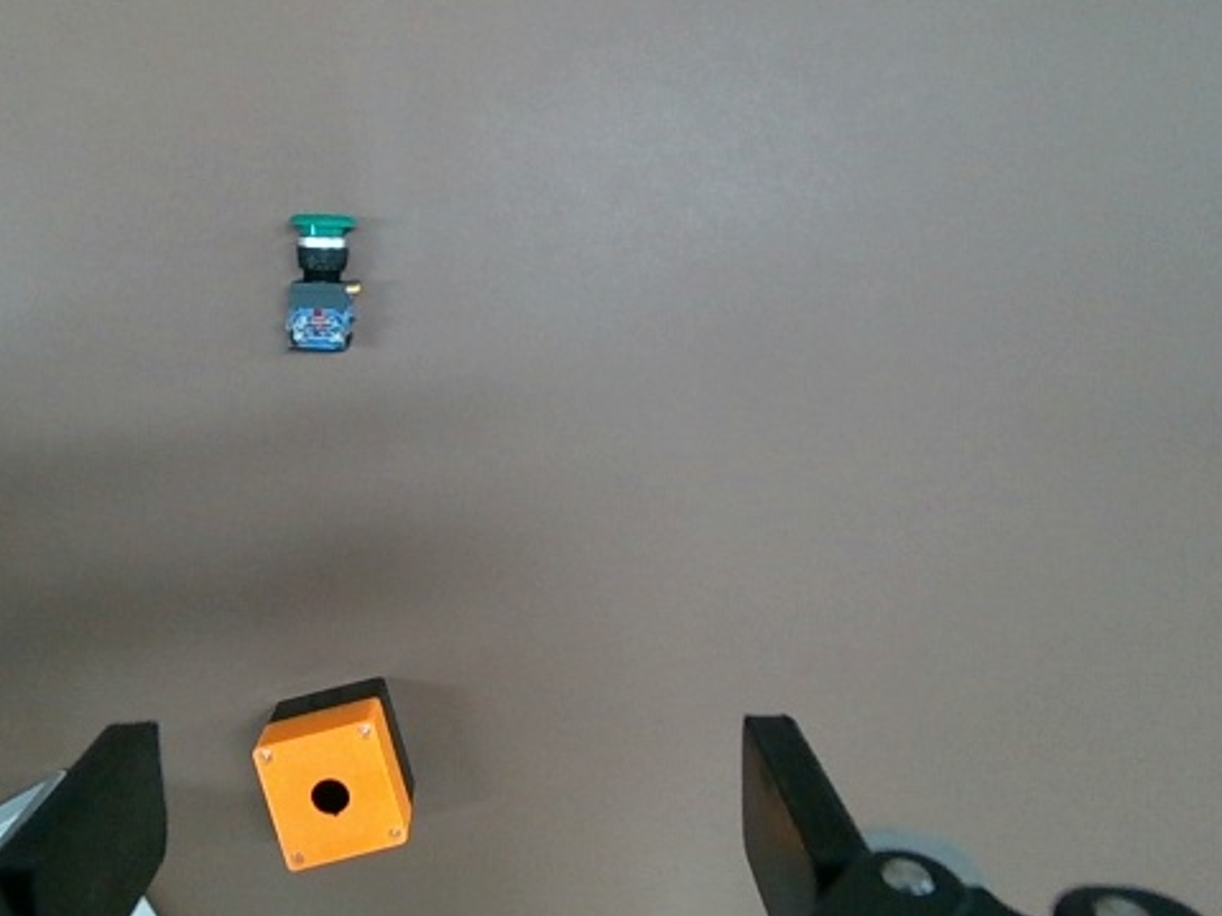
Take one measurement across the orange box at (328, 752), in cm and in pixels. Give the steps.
Physical span ≈ 9.6 cm
Endpoints: (314, 696), (354, 857)
Span in pixels = sqrt((354 - 314)^2 + (857 - 696)^2) = 166 px
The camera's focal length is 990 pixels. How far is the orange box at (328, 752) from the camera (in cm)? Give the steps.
Depth = focal length * physical span / span in pixels = 990 * 9.6 / 166 = 57.3 cm
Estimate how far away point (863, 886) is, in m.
0.104
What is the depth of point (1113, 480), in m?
0.617
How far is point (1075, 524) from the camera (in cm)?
62.0
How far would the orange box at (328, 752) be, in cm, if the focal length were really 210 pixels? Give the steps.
Depth = focal length * physical span / span in pixels = 210 * 9.6 / 166 = 12.1 cm
